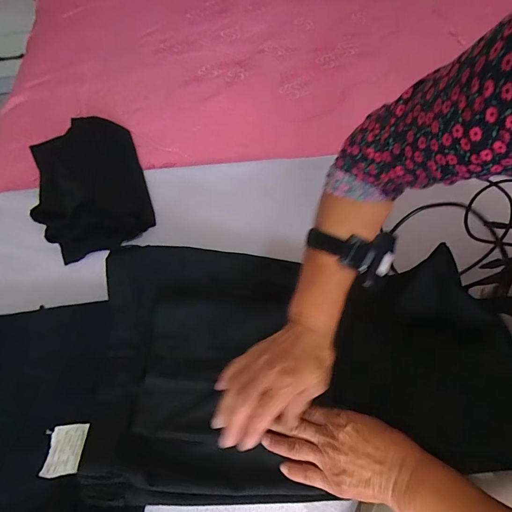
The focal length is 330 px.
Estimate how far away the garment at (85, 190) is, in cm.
60.3
